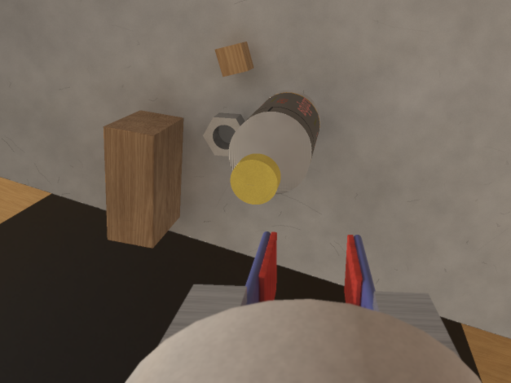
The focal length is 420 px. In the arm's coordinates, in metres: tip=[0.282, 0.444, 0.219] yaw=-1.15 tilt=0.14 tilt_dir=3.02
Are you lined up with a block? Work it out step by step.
Block: pixel (234, 59)
Going straight down, the gripper lands at: (336, 107)
Gap right in the image ≈ -0.094 m
Gap up in the image ≈ 0.045 m
Image right, in the arm's axes = (cos(yaw), sin(yaw)) = (cos(-1.15), sin(-1.15)) = (0.408, -0.913)
Image up, in the arm's axes = (-sin(yaw), cos(yaw)) = (0.913, 0.408)
Move = gap right × image right + gap up × image up = -0.094 × (0.408, -0.913) + 0.045 × (0.913, 0.408) = (0.003, 0.104) m
New position = tip + move = (0.282, 0.444) + (0.003, 0.104) = (0.285, 0.548) m
Distance to move = √(0.003² + 0.104²) = 0.104 m
Lined up (within 0.02 m)? 0.104 ≥ 0.02, so no
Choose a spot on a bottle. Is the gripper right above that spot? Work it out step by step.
Bottle: pixel (274, 147)
Going straight down, the gripper lands at: (336, 107)
Gap right in the image ≈ -0.037 m
Gap up in the image ≈ 0.000 m
Image right, in the arm's axes = (cos(yaw), sin(yaw)) = (cos(-1.15), sin(-1.15)) = (0.408, -0.913)
Image up, in the arm's axes = (-sin(yaw), cos(yaw)) = (0.913, 0.408)
Move = gap right × image right + gap up × image up = -0.037 × (0.408, -0.913) + 0.000 × (0.913, 0.408) = (-0.015, 0.034) m
New position = tip + move = (0.282, 0.444) + (-0.015, 0.034) = (0.267, 0.478) m
Distance to move = √((-0.015)² + 0.034²) = 0.037 m
Lined up (within 0.02 m)? 0.037 ≥ 0.02, so no
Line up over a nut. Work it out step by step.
Nut: pixel (214, 133)
Going straight down, the gripper lands at: (336, 107)
Gap right in the image ≈ -0.120 m
Gap up in the image ≈ -0.028 m
Image right, in the arm's axes = (cos(yaw), sin(yaw)) = (cos(-1.15), sin(-1.15)) = (0.408, -0.913)
Image up, in the arm's axes = (-sin(yaw), cos(yaw)) = (0.913, 0.408)
Move = gap right × image right + gap up × image up = -0.120 × (0.408, -0.913) + (-0.028) × (0.913, 0.408) = (-0.075, 0.098) m
New position = tip + move = (0.282, 0.444) + (-0.075, 0.098) = (0.207, 0.542) m
Distance to move = √((-0.075)² + 0.098²) = 0.123 m
Lined up to begin with (within 0.02 m)? 0.123 ≥ 0.02, so no
